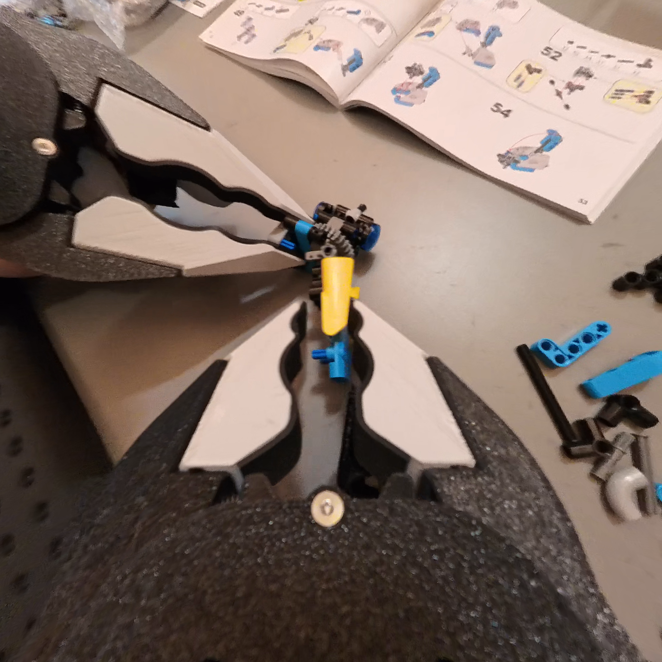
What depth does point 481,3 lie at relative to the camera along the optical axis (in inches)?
7.59

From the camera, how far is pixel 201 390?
3.23 inches

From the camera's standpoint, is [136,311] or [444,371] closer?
[444,371]

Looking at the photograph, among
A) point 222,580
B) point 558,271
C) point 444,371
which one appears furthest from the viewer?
point 558,271

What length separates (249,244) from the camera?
0.140 metres

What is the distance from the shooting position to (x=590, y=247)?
14.9 centimetres

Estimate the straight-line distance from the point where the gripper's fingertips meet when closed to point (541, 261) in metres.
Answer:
0.119

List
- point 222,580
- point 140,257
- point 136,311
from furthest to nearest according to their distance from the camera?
1. point 136,311
2. point 140,257
3. point 222,580

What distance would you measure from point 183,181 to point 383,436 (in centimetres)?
16.6

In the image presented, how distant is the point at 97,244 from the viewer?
11.7cm

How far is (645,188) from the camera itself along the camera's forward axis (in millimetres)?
152

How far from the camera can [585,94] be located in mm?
172

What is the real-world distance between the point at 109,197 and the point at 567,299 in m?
0.221

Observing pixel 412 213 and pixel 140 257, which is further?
pixel 412 213

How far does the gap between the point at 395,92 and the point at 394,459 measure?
229mm

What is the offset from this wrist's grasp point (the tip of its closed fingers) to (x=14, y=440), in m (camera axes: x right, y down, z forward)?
(-0.183, 0.078, 0.009)

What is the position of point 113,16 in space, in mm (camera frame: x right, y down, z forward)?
(-212, -305, 270)

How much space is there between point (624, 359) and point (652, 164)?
0.115 metres

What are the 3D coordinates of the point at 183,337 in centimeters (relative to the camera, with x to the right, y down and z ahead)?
(-9.7, 0.4, 18.3)

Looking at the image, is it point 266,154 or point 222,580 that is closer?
point 222,580

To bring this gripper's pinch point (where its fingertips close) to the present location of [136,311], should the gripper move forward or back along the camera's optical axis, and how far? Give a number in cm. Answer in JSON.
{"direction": "forward", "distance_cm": 4.4}

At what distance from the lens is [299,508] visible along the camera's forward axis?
51 millimetres

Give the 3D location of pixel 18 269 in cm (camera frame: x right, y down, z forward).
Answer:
(-17.0, -3.4, 15.1)

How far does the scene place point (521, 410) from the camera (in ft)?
0.444

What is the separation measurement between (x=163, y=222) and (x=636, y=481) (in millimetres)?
229

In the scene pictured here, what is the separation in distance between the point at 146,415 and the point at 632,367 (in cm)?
25.4

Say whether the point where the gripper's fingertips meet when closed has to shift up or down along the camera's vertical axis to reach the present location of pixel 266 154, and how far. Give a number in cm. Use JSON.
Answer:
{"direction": "up", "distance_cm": 12.1}
